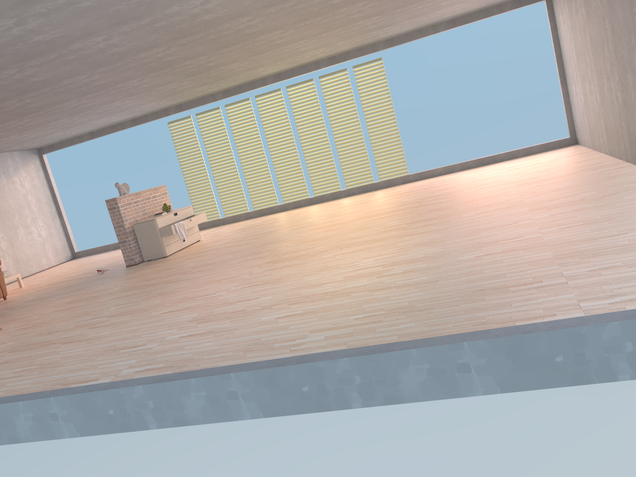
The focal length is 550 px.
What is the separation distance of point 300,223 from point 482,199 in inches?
114

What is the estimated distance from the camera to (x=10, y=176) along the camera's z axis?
11.0 m

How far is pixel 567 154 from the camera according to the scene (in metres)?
8.07

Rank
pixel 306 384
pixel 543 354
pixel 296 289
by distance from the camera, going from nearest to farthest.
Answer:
1. pixel 543 354
2. pixel 306 384
3. pixel 296 289

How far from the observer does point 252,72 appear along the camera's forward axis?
30.1 feet

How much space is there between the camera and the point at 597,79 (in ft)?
22.0

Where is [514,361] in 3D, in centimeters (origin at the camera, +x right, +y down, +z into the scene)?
(77, 48, 216)

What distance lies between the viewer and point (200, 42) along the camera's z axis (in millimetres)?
6170

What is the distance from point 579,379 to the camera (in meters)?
2.11

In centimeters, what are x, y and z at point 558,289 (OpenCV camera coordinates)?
(126, 27, 289)

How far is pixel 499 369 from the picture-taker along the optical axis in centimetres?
218

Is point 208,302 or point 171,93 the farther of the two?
point 171,93

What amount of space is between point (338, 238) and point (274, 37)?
2.77 m

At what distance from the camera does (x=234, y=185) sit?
10772mm

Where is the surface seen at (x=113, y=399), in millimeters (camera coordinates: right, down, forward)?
(-1016, 797, 2734)

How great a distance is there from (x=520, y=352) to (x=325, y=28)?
235 inches

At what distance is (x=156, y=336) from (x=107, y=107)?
19.7ft

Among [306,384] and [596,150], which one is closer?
[306,384]

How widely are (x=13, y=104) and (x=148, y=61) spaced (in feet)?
6.09

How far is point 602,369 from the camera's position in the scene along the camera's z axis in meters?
2.08

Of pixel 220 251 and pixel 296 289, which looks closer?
pixel 296 289

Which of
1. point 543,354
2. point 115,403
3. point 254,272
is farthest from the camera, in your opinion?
point 254,272

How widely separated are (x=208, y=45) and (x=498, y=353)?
17.7 feet
